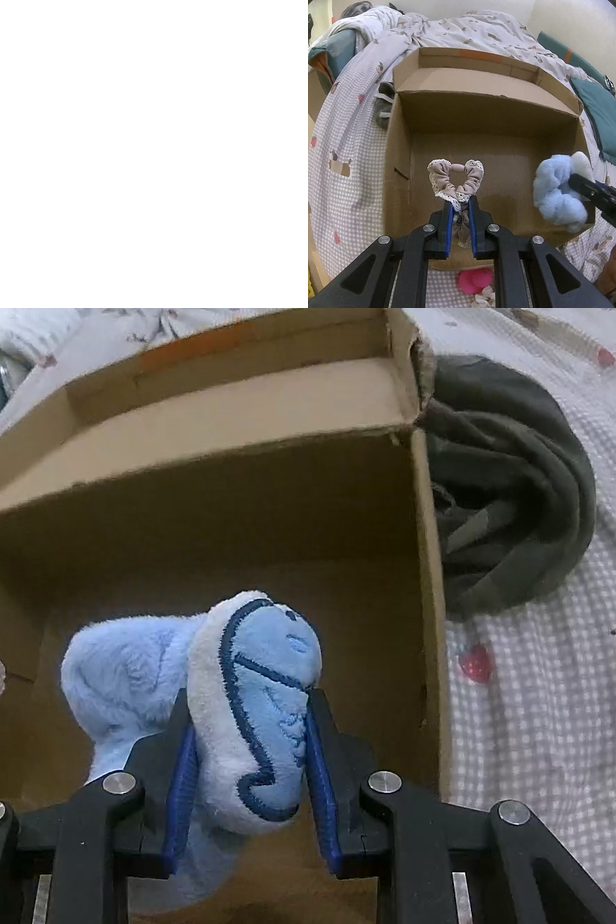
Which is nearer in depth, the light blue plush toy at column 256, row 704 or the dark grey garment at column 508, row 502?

The light blue plush toy.

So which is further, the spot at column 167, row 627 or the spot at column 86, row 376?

The spot at column 86, row 376.

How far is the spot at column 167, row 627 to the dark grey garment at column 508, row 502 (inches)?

Approx. 8.2 inches.

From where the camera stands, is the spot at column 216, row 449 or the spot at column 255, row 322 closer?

The spot at column 216, row 449.

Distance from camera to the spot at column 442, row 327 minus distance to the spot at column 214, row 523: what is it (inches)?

Approx. 8.3 inches.

